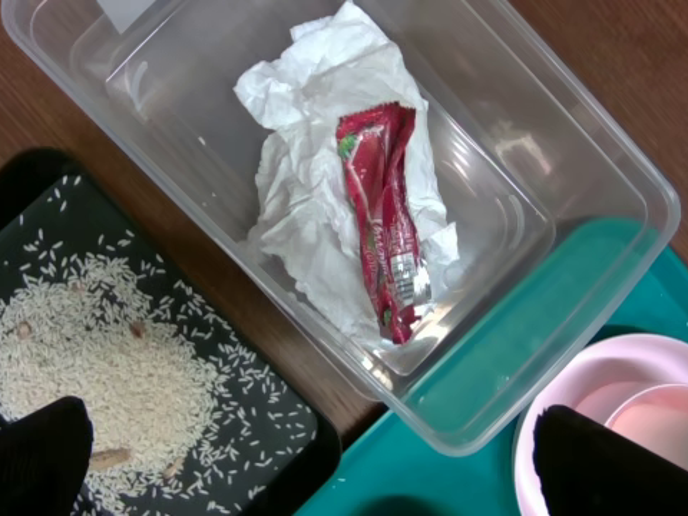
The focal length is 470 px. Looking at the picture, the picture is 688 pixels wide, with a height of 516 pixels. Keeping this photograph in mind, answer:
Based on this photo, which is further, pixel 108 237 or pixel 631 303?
pixel 631 303

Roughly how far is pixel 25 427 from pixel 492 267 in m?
0.317

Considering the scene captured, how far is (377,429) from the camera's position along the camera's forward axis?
0.328 metres

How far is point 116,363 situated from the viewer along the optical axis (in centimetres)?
30.2

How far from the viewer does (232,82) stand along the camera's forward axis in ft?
1.043

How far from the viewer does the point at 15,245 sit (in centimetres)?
29.1

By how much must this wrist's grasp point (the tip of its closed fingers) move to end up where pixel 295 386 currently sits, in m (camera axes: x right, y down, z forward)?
(-0.027, 0.056, 0.231)

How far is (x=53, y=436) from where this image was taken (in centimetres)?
7.9

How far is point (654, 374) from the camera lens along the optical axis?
1.201 feet

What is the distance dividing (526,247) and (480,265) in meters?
0.038

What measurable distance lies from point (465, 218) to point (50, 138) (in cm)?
29.1

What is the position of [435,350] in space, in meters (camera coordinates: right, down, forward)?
(0.064, 0.066, 0.337)

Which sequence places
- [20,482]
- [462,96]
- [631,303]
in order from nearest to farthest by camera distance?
[20,482], [462,96], [631,303]

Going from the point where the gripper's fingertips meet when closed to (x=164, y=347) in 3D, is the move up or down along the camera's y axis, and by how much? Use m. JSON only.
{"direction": "down", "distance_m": 0.026}

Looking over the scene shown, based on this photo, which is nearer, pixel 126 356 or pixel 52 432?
pixel 52 432

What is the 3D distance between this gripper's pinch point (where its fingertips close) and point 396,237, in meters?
0.189

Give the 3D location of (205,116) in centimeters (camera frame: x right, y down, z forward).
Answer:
(-9.5, -9.7, 31.4)

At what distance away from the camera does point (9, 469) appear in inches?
2.65

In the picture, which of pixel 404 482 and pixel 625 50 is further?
pixel 625 50

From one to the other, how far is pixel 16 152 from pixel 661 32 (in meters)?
0.486

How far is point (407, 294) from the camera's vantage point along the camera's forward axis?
0.279m

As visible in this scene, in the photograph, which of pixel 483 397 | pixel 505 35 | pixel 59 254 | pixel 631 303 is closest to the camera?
pixel 505 35

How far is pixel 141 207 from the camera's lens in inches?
12.10

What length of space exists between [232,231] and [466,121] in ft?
0.602

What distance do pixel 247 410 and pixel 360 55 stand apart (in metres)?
0.249

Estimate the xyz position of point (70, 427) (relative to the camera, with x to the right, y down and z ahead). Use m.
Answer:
(-0.052, 0.032, 0.085)

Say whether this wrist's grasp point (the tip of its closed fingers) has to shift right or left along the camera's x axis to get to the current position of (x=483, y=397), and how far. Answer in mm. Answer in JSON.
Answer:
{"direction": "right", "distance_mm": 87}
